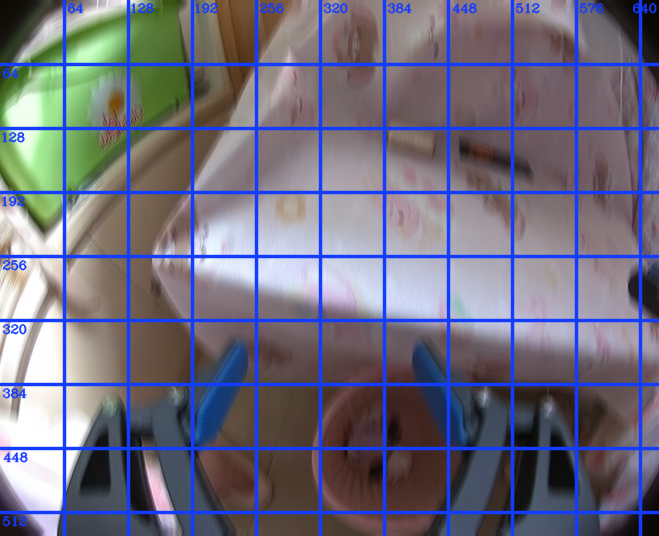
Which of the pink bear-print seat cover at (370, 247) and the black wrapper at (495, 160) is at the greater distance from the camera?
the black wrapper

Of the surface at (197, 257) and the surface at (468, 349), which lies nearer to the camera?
the surface at (468, 349)

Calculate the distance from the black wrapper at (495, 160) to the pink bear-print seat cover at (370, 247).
20.2 cm

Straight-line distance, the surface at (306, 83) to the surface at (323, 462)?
43.1 cm

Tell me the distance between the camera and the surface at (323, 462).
25.3 cm

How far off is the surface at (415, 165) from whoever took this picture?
20.9 cm

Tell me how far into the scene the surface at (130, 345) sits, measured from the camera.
32.0 cm

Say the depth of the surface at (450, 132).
21.6 cm

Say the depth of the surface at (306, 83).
20.2 cm

